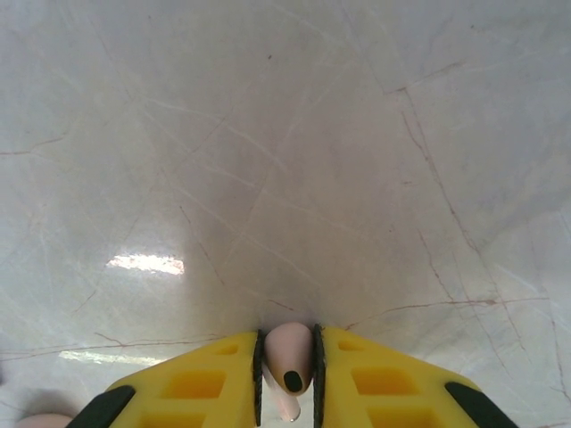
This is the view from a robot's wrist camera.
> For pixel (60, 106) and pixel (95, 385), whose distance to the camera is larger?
pixel (95, 385)
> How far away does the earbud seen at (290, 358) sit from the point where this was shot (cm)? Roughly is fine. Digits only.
8
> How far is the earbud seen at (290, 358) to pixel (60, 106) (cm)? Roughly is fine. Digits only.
7
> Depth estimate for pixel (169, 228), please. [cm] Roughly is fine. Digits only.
8
